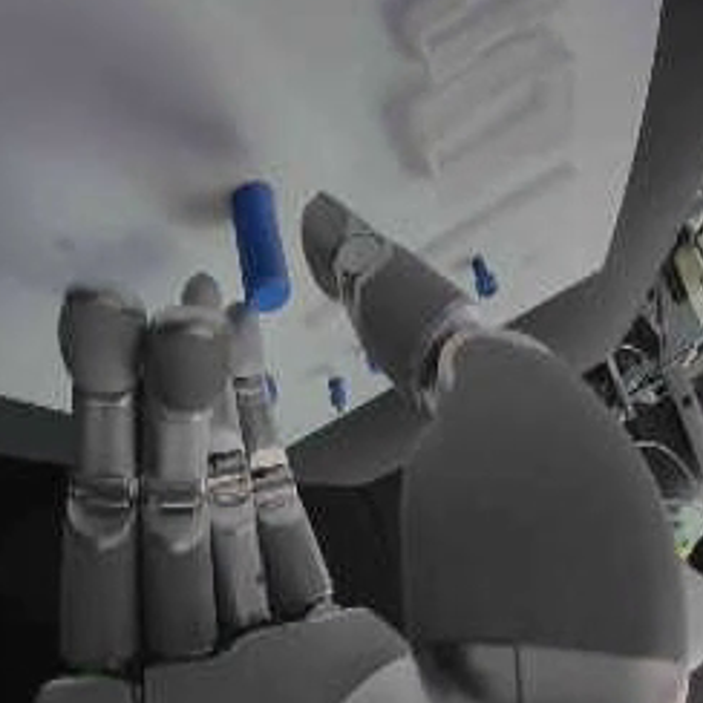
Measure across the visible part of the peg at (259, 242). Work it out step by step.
Real span: about 4.7 cm
Opposite edges: (250, 182), (270, 313)
Span in the image = sqrt((270 - 250)^2 + (313 - 182)^2) = 133 px
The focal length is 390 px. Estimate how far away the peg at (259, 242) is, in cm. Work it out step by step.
Depth = focal length * real span / span in the image = 390 * 4.7 / 133 = 13.8 cm
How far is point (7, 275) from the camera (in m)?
0.13
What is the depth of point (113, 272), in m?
0.16
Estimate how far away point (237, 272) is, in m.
0.19
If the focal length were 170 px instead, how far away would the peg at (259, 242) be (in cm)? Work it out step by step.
Depth = focal length * real span / span in the image = 170 * 4.7 / 133 = 6.0 cm
